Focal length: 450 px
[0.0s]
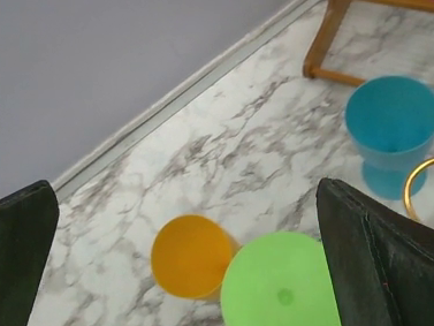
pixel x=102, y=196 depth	27.8 inches
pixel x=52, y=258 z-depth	27.6 inches
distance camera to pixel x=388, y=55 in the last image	24.3 inches
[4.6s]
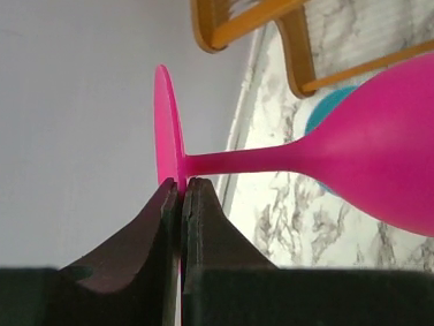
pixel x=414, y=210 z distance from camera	6.4 inches
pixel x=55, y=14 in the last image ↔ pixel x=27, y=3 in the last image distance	1.2 inches
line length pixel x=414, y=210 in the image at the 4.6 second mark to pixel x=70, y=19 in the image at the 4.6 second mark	17.3 inches
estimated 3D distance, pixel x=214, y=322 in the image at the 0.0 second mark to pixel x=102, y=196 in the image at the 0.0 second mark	10.3 inches
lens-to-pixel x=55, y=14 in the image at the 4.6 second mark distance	18.8 inches
